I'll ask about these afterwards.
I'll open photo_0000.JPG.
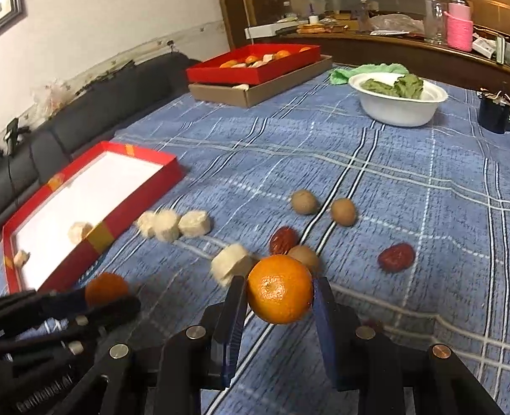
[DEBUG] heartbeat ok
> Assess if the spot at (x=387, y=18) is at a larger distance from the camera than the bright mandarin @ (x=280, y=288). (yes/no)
yes
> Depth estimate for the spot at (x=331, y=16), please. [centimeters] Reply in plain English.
I'd say 82.0 cm.
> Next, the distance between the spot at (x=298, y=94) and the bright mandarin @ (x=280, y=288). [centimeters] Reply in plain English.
44.6 cm
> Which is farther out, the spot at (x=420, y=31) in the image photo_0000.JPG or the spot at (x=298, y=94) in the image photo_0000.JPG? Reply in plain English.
The more distant is the spot at (x=420, y=31) in the image photo_0000.JPG.
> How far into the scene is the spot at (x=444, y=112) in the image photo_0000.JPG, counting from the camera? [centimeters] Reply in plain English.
It's about 32.8 cm away.
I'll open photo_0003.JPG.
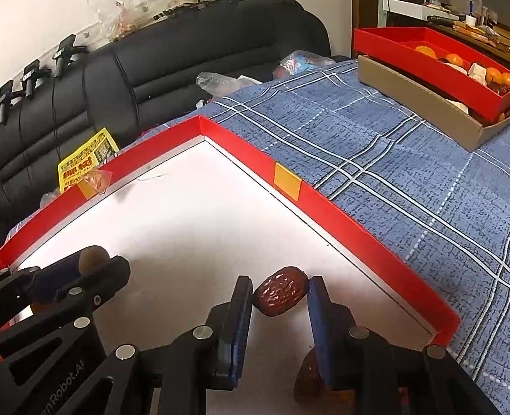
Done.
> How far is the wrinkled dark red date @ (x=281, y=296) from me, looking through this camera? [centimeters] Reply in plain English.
That's 10.8 cm.
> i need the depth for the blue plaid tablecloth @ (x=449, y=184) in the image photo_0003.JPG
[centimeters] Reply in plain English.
The depth is 17.4 cm.
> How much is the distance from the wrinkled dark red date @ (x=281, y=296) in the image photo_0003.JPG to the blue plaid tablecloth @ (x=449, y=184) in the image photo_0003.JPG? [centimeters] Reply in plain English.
Roughly 17.9 cm in a straight line.
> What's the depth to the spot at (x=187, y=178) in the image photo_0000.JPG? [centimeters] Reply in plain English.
The camera is 30.7 cm from the spot at (x=187, y=178) in the image photo_0000.JPG.
